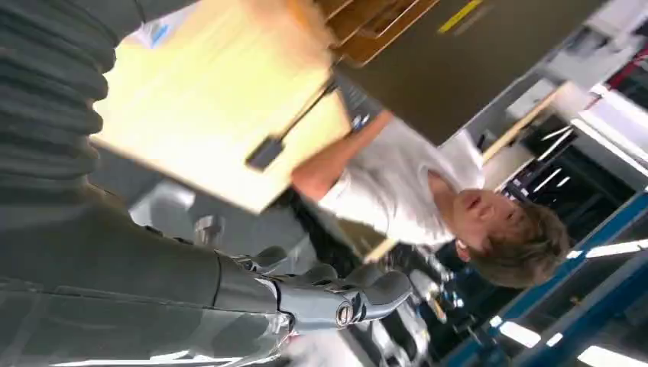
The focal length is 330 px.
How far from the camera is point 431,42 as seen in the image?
48.0 centimetres

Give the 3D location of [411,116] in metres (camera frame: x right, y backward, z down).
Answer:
(0.114, -0.434, -0.091)

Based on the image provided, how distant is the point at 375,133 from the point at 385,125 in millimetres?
36

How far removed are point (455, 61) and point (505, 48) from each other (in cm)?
6.2

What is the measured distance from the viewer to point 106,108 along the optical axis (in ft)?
1.188

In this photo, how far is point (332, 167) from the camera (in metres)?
0.707

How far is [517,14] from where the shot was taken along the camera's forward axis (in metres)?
0.443

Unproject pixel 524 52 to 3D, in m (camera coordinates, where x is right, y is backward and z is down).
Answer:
(0.252, -0.412, -0.168)

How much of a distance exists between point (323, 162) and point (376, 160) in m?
0.127

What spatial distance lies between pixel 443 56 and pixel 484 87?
0.082 m

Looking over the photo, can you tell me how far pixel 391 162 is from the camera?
0.755 metres

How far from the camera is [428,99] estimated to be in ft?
1.434

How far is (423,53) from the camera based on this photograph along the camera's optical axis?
476 millimetres

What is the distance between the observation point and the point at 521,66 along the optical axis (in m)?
0.404

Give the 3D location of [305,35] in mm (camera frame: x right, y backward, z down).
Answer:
(-27, -471, -215)

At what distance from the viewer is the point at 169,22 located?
340 millimetres
